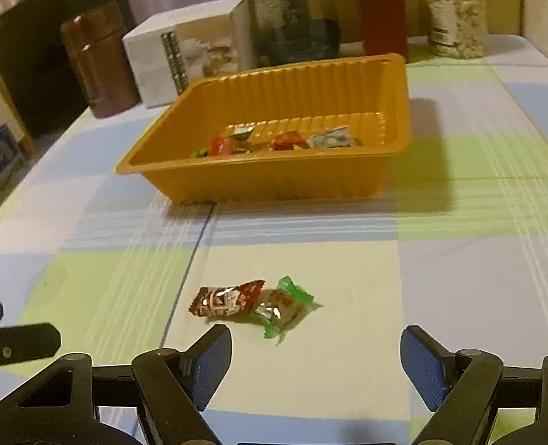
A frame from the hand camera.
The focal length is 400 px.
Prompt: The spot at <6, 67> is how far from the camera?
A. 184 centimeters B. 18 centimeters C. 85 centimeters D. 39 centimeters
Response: C.

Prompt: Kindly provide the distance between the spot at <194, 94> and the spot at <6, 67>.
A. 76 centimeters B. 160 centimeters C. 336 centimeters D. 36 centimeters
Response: A.

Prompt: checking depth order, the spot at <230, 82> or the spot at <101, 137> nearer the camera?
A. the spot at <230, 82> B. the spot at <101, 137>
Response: A.

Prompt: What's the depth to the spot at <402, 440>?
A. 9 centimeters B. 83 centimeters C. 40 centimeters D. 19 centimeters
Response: D.

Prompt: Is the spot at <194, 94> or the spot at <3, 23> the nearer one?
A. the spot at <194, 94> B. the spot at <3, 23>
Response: A.

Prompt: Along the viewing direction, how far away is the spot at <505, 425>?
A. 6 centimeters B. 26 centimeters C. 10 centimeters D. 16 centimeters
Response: D.

